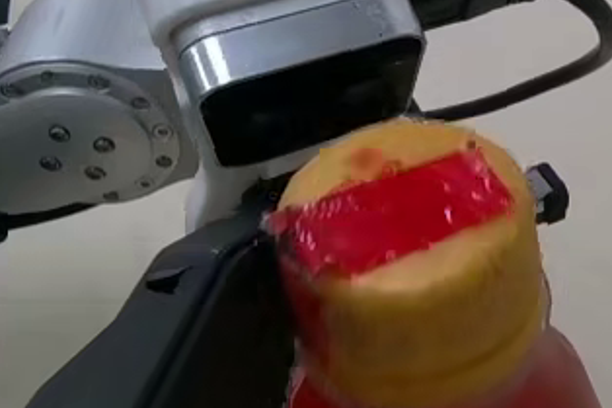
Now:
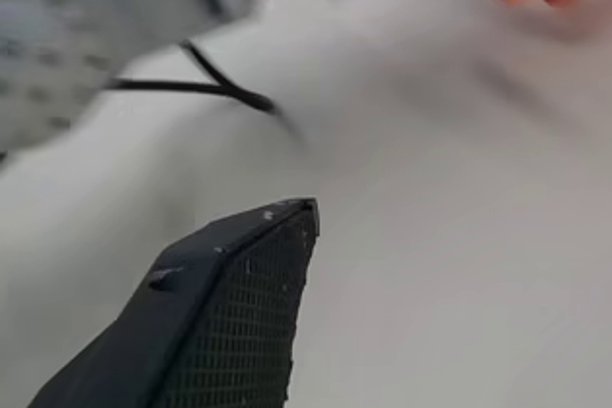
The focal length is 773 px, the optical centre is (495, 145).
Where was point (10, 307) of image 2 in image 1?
[83, 233]
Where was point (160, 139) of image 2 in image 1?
hidden
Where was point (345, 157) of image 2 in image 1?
hidden
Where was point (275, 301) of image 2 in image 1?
on the gripper
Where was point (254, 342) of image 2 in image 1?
on the gripper
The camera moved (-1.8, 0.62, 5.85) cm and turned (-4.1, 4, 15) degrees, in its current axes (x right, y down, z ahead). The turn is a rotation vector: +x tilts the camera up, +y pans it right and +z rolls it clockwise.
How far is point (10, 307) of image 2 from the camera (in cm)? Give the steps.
Same point in image 1: (83, 233)
Lens distortion: too large to triangulate
Depth by eye ≈ 30.6 cm
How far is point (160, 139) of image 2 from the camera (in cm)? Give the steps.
Same point in image 1: hidden, so can't triangulate
Depth by eye ≈ 35.8 cm
